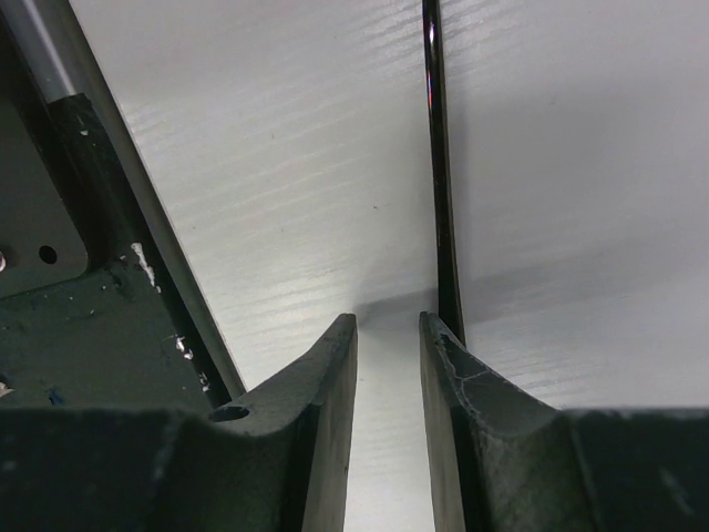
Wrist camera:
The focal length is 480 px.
Is it the case that point (85, 191) lies farther from the camera than point (440, 84)? (yes/no)
Answer: Yes.
Is it the case that point (182, 298) lies farther from the camera than point (320, 380)? (yes/no)
Answer: Yes.
Is it the case that point (346, 135) lies farther from the camera than point (215, 286)? (yes/no)
Answer: No.
What's the z-distance of point (655, 391) from the camera? Use a full sentence.
Answer: Point (655, 391) has a depth from the camera of 0.141 m.
